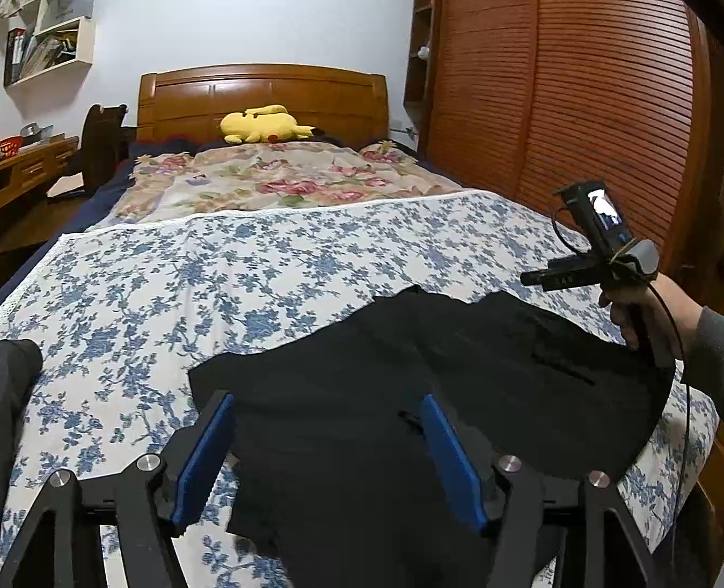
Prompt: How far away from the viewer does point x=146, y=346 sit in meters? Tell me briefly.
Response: 0.305 metres.

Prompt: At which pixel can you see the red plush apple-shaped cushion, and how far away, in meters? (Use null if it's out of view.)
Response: null

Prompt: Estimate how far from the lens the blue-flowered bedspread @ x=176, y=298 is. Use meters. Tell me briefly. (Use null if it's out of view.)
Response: Approximately 0.381 metres.

